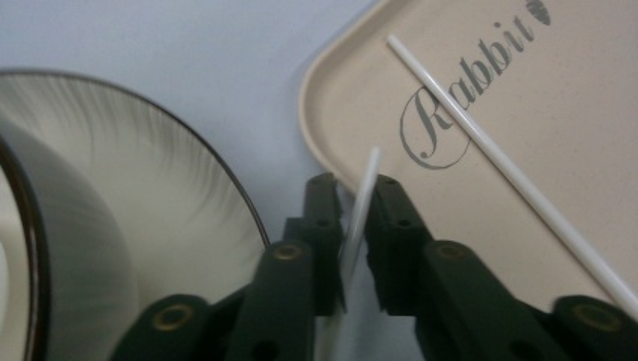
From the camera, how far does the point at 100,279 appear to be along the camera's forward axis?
0.062 metres

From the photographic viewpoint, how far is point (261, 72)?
14.3cm

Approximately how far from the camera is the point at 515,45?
14.4cm

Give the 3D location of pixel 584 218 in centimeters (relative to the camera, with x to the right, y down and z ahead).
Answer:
(10.2, 1.5, 12.4)

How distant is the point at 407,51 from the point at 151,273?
0.134 m

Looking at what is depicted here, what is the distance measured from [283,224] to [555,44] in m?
0.144

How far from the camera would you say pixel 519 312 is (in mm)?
52

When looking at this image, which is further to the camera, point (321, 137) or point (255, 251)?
point (321, 137)

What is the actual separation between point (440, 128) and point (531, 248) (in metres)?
0.057

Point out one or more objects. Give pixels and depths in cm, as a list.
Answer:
- beige rectangular tray [587,136]: 13.3 cm
- thin white plastic stick [361,197]: 9.6 cm

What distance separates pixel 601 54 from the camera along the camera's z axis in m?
0.143

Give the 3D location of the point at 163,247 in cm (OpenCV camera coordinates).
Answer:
(-5.5, 2.4, 11.6)

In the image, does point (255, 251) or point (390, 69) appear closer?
point (255, 251)

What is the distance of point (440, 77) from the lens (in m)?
0.139

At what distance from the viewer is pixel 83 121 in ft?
0.379

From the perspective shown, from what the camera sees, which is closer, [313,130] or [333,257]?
[333,257]

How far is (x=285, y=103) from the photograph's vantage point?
0.139 metres

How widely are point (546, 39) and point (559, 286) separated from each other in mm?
106
